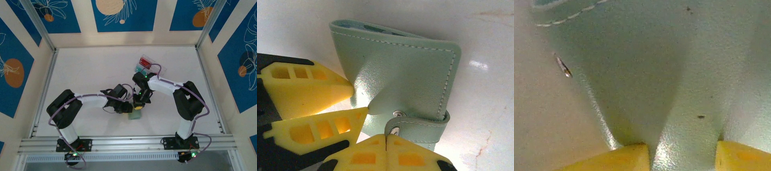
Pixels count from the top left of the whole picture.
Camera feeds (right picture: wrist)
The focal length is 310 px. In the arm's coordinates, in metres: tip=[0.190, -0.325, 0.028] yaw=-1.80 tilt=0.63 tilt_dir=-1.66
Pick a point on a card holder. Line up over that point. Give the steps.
Card holder: pixel (691, 12)
Spot straight below the gripper: (680, 156)
Error right in the picture ≈ -0.002 m
Error up in the picture ≈ 0.048 m
Picture right, in the arm's axes = (cos(yaw), sin(yaw)) = (cos(-1.80), sin(-1.80)) = (-0.227, -0.974)
Picture up, in the arm's axes = (-sin(yaw), cos(yaw)) = (0.974, -0.227)
Move = error right · picture right + error up · picture up = -0.002 · (-0.227, -0.974) + 0.048 · (0.974, -0.227) = (0.047, -0.009) m
New position = tip + move = (0.190, -0.325) + (0.047, -0.009) = (0.237, -0.334) m
Length of the move = √(0.047² + (-0.009)²) = 0.048 m
Already lined up (within 0.02 m)? 0.048 ≥ 0.02, so no
